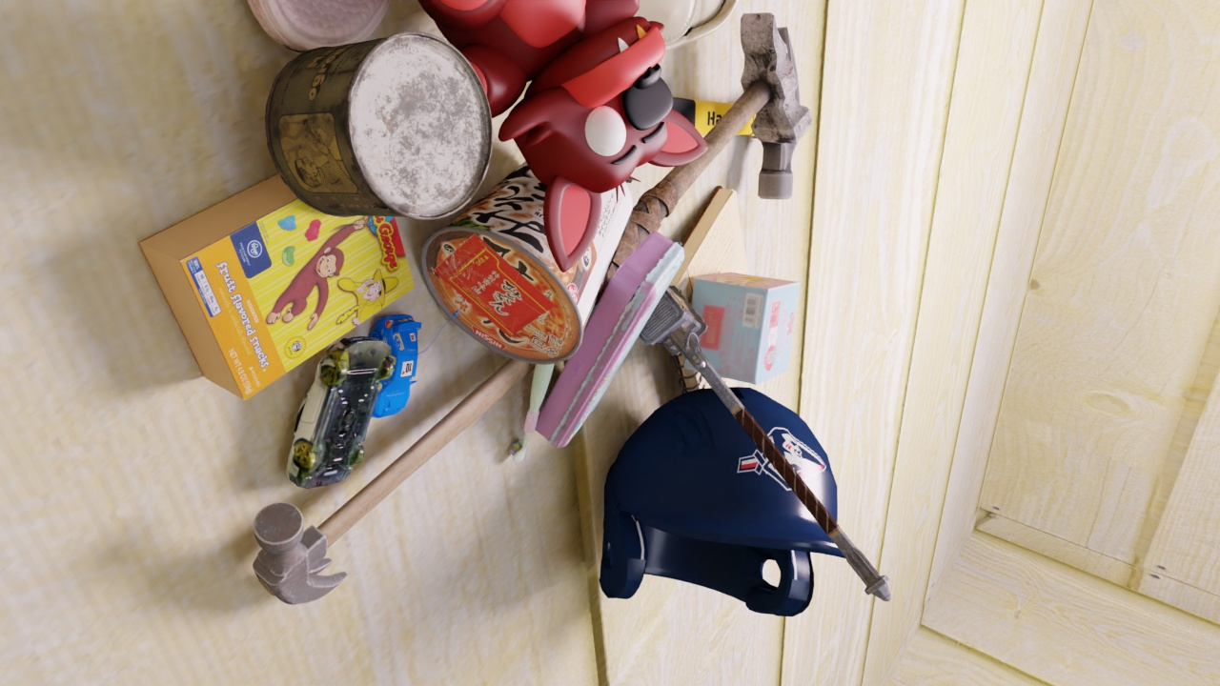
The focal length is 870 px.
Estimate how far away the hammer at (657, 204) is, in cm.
74.3
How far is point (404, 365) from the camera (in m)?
0.565
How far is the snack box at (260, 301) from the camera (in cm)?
49.4
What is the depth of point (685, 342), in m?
0.704
